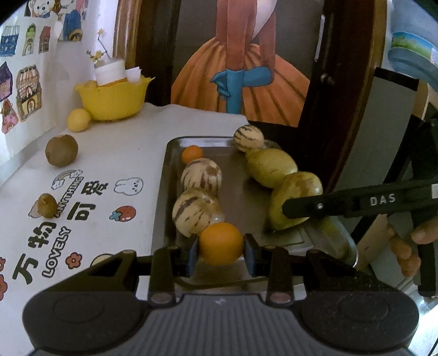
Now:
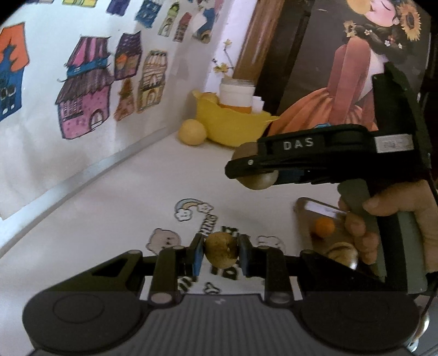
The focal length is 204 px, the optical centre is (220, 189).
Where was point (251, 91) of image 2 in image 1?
[120, 65]
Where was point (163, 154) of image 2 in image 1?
hidden
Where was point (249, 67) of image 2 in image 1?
[124, 45]
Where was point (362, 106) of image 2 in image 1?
[259, 43]
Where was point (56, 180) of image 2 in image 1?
out of view
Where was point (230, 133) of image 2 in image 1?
[110, 107]
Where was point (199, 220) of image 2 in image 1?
[69, 184]
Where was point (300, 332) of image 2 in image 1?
on the gripper
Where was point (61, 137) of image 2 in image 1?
out of view
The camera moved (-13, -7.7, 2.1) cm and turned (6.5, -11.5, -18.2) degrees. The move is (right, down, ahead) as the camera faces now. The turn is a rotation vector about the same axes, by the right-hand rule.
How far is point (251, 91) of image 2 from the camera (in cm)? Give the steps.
Same point in image 1: (120, 65)
Lens distortion: too large to triangulate
Depth ≈ 42.5 cm
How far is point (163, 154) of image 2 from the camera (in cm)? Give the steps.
Same point in image 1: hidden, so can't triangulate
Depth ≈ 35.9 cm
